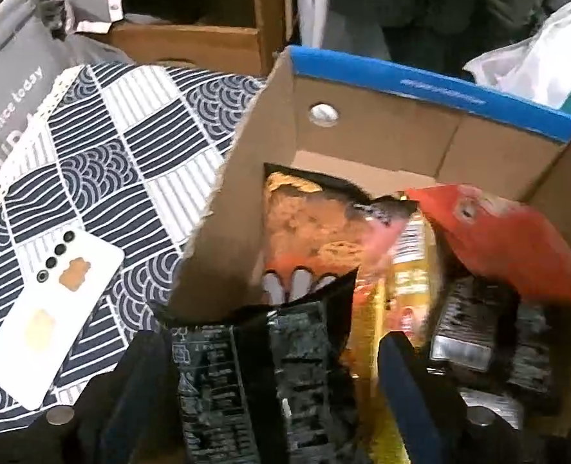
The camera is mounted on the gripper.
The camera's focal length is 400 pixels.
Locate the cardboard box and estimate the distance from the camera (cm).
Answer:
column 432, row 83, 23.8 centimetres
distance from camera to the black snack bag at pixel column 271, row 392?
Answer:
15.0 centimetres
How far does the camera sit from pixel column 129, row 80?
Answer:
39.2 centimetres
